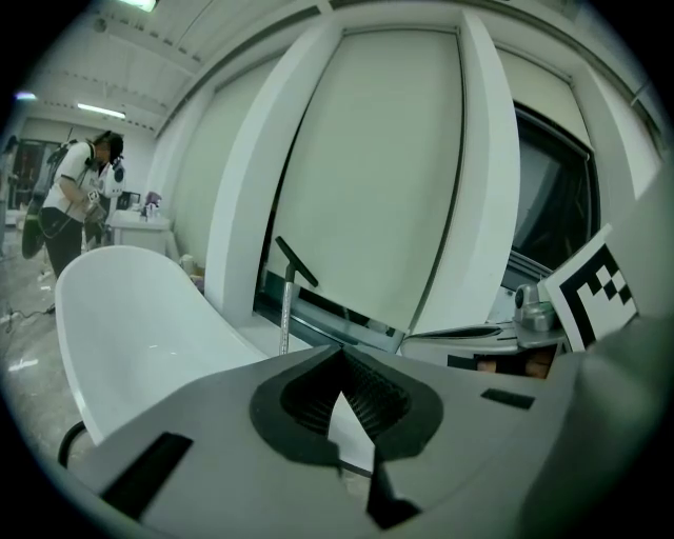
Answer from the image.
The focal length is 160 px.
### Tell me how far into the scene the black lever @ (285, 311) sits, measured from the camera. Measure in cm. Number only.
56.5

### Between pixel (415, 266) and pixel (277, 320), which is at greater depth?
pixel (277, 320)

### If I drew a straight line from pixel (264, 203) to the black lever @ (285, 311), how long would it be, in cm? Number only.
53.6

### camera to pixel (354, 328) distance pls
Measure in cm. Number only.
94.5

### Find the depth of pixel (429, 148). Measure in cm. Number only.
48.3

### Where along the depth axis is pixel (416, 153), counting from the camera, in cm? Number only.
50.6

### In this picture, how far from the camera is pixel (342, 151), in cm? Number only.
62.3

